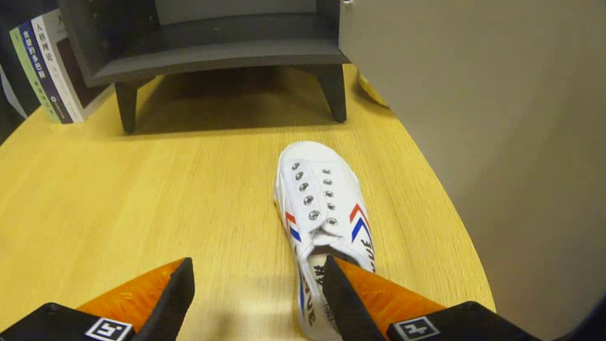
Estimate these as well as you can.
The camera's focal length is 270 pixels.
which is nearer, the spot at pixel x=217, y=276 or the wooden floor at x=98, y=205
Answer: Going with the spot at pixel x=217, y=276.
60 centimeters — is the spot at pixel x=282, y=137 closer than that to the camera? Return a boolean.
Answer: True
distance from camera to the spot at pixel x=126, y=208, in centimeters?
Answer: About 26.5 centimeters from the camera.
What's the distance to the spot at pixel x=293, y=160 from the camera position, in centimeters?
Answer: Its depth is about 23.8 centimeters.
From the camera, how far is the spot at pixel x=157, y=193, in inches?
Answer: It's 11.2 inches away.
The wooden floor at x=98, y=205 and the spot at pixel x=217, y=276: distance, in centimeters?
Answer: Estimated: 18.8 centimeters.
